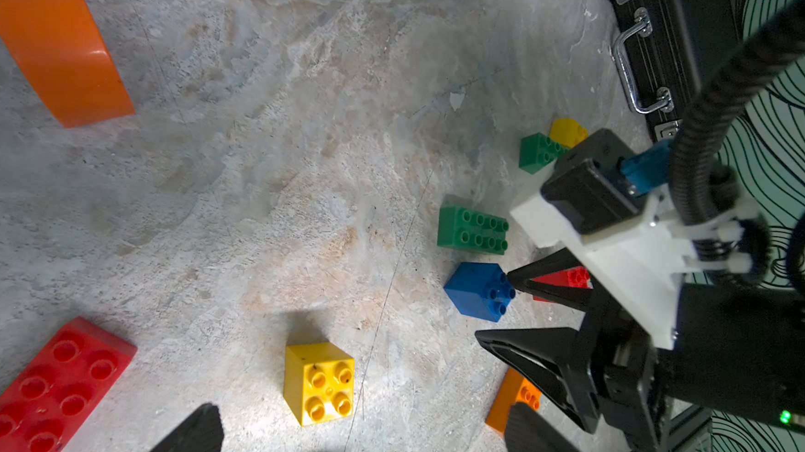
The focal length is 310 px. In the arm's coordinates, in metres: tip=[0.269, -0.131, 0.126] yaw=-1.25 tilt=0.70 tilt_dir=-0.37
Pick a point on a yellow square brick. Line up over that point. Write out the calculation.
Yellow square brick: pixel (318, 385)
Spot straight below the gripper: (276, 332)
Offset right in the picture ≈ 0.013 m
Offset up in the picture ≈ -0.020 m
Picture right, in the arm's axes = (cos(yaw), sin(yaw)) = (cos(-1.25), sin(-1.25)) = (0.315, -0.949)
Picture up, in the arm's axes = (-sin(yaw), cos(yaw)) = (0.949, 0.315)
Move = offset right * picture right + offset up * picture up = 0.013 * (0.315, -0.949) + (-0.020) * (0.949, 0.315) = (-0.015, -0.019) m
New position = tip + move = (0.269, -0.131) + (-0.015, -0.019) = (0.254, -0.150) m
Distance to move = sqrt((-0.015)^2 + (-0.019)^2) = 0.024 m
Already lined up (within 0.02 m)? 0.024 >= 0.02, so no
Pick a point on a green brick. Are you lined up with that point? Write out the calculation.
Green brick: pixel (470, 230)
Spot straight below the gripper: (276, 332)
Offset right in the picture ≈ 0.158 m
Offset up in the picture ≈ 0.066 m
Picture right, in the arm's axes = (cos(yaw), sin(yaw)) = (cos(-1.25), sin(-1.25)) = (0.315, -0.949)
Picture up, in the arm's axes = (-sin(yaw), cos(yaw)) = (0.949, 0.315)
Move = offset right * picture right + offset up * picture up = 0.158 * (0.315, -0.949) + 0.066 * (0.949, 0.315) = (0.112, -0.129) m
New position = tip + move = (0.269, -0.131) + (0.112, -0.129) = (0.381, -0.260) m
Distance to move = sqrt(0.112^2 + (-0.129)^2) = 0.171 m
Lined up (within 0.02 m)? 0.171 >= 0.02, so no
